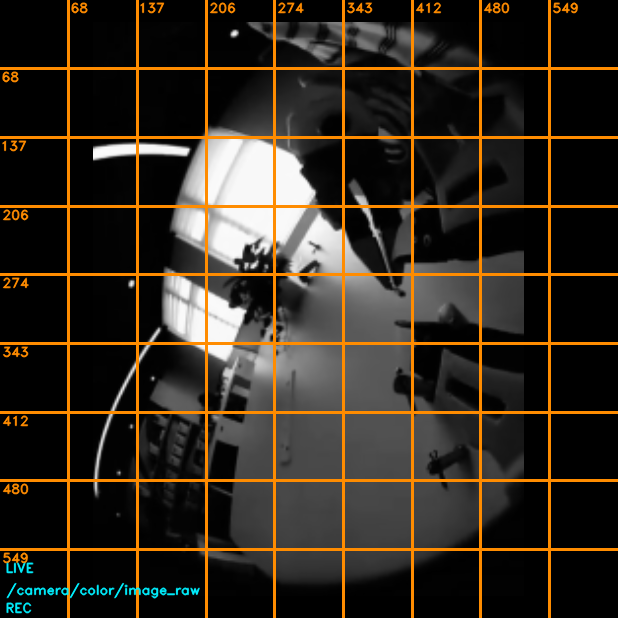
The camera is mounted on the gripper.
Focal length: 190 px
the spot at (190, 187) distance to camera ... 2.00 m.
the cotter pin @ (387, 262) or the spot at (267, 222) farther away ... The spot at (267, 222).
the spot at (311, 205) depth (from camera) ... 2.23 m.
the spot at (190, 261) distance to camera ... 2.52 m.
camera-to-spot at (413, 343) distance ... 0.08 m.
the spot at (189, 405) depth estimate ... 3.53 m.
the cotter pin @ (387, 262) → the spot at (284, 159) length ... 2.48 m.
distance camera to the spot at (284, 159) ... 1.92 m.
